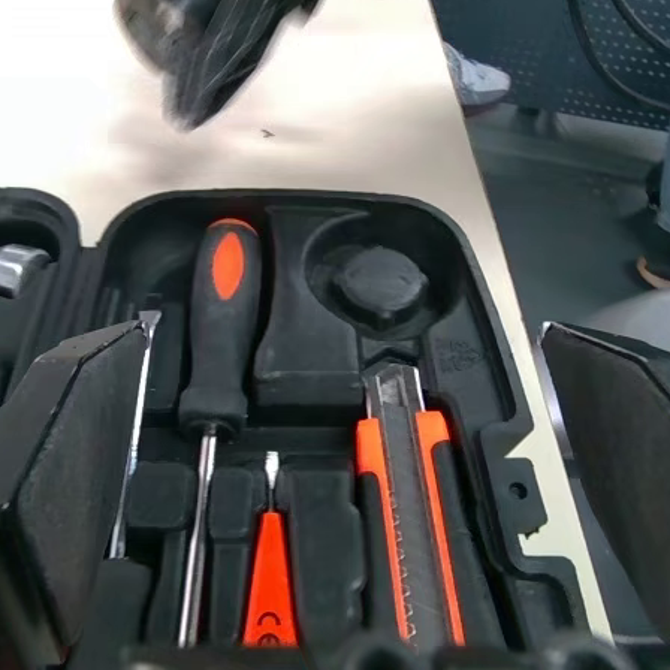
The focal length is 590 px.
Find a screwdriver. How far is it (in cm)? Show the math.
Location: (225, 299)
Edge pixels: (181, 430), (237, 436)
Size in the image = √((237 - 181)² + (436 - 430)²) = 56 px
True size ≈ 1.8 cm
Distance from the camera = focal length × true size / size in the image = 590 × 1.8 / 56 = 19.0 cm
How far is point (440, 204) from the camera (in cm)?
27.9
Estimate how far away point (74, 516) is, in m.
0.071
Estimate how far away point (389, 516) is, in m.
0.166
